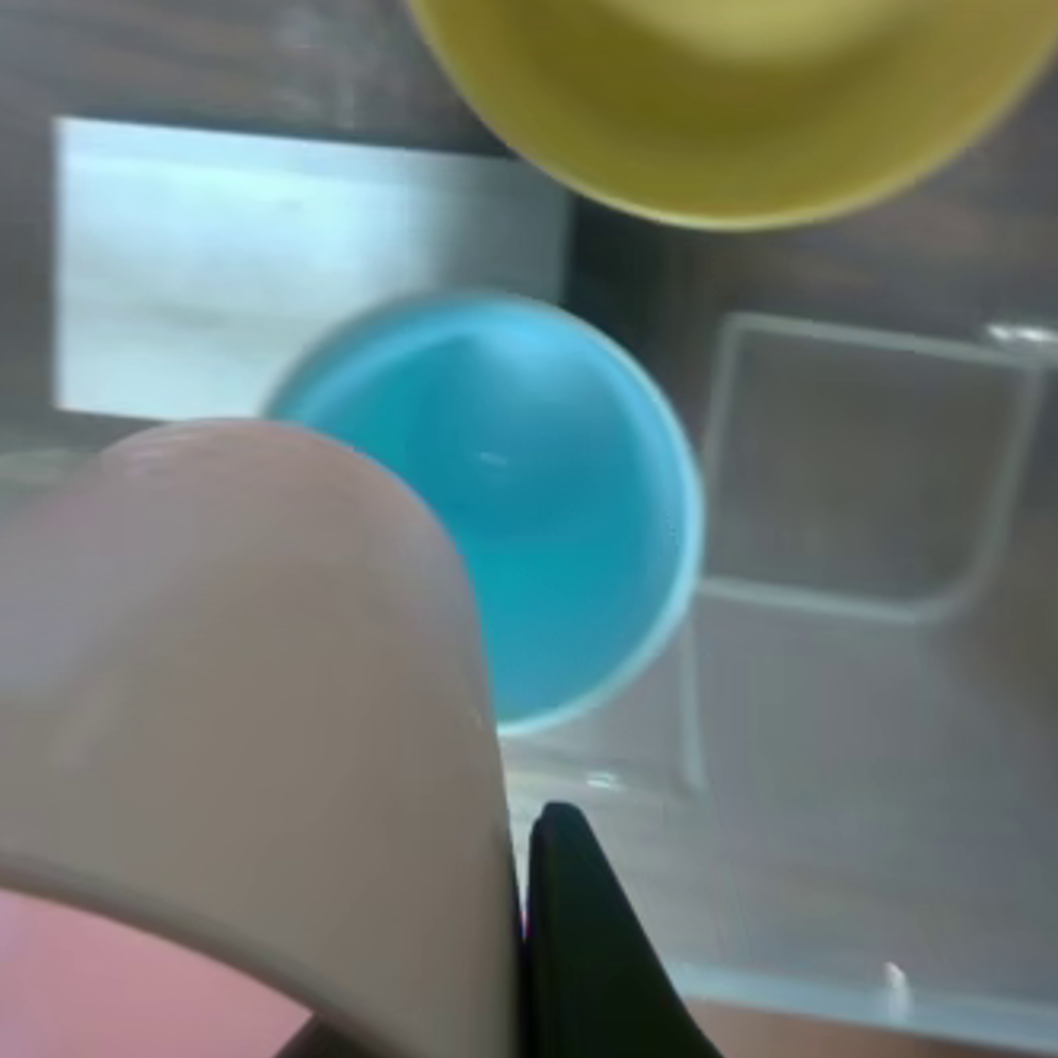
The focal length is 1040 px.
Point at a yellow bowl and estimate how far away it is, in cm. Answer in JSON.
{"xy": [721, 106], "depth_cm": 21.4}
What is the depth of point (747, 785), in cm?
28.4
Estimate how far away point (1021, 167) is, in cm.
23.9
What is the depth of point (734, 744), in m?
0.280
